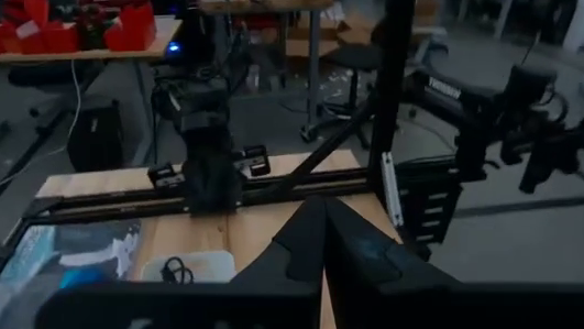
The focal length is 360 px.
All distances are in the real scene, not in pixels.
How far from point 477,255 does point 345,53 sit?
1548mm

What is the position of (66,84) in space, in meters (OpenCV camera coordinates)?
(-1.657, -0.591, 2.598)

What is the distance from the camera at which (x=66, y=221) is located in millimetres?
722

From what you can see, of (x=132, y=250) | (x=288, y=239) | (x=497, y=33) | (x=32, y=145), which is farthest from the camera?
(x=497, y=33)

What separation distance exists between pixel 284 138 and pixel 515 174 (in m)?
1.555

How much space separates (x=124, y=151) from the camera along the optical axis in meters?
2.483

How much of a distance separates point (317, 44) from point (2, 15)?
1.727 metres

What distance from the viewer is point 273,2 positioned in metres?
2.007

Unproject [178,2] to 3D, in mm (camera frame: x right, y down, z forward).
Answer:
(-645, -921, 2001)

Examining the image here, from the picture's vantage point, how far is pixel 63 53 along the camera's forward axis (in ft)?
6.210

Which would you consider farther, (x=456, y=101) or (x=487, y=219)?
(x=487, y=219)

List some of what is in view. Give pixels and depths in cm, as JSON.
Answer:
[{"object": "tray", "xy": [205, 259], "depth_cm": 56.8}]

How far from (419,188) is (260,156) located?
436mm

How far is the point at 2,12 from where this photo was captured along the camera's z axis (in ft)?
6.118

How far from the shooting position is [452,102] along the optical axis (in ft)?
2.723

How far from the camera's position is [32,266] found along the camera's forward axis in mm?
631

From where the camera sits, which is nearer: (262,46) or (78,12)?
(78,12)

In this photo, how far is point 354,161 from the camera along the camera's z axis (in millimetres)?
921
